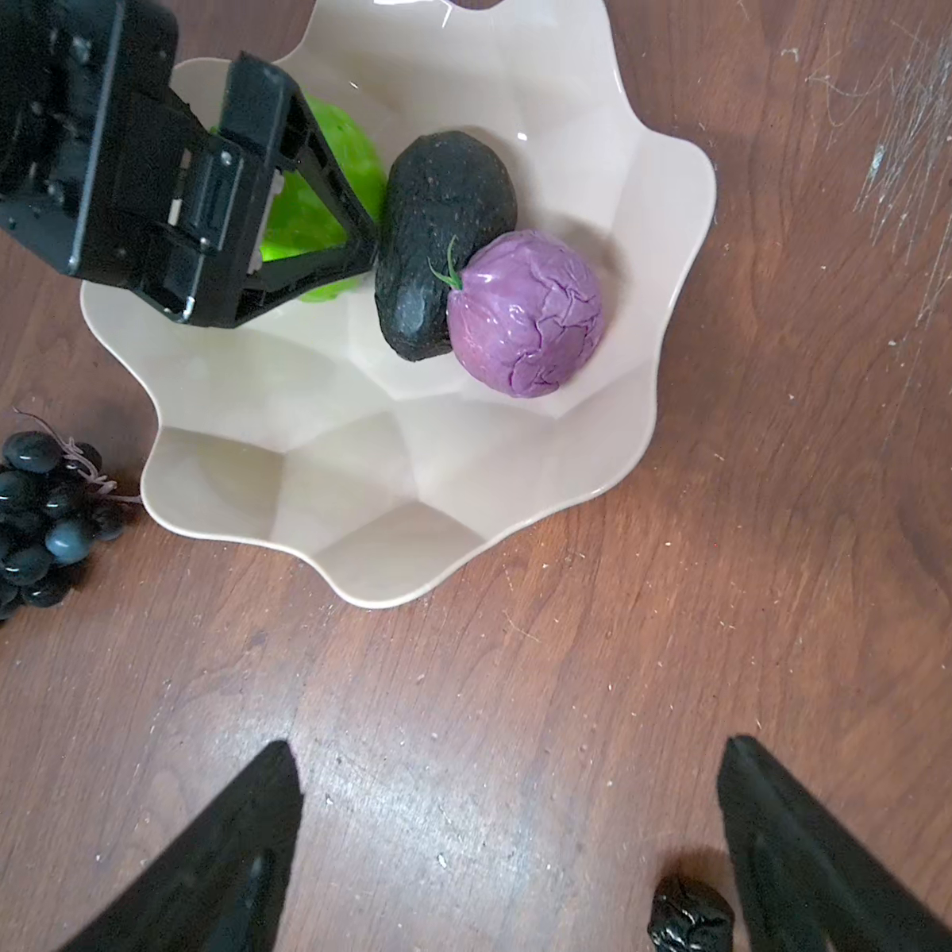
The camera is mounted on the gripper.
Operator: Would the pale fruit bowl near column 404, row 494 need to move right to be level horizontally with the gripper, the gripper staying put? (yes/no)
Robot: Yes.
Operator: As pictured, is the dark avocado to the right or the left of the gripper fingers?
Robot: Left.
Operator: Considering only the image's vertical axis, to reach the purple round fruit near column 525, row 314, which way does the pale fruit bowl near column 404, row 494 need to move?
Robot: Up.
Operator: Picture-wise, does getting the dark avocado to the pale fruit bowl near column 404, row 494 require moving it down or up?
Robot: Down.
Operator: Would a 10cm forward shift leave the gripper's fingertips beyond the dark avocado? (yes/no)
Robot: No.
